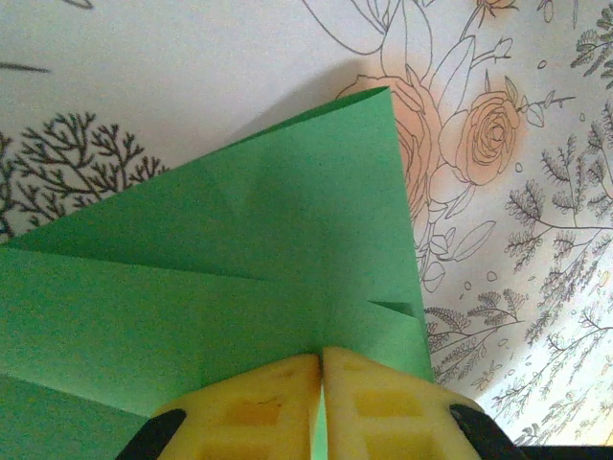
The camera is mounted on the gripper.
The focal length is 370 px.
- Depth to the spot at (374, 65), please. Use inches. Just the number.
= 3.0
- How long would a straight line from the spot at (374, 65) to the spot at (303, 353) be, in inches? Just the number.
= 2.6
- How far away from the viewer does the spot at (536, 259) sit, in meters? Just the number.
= 0.141
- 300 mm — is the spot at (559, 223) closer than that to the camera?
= Yes.
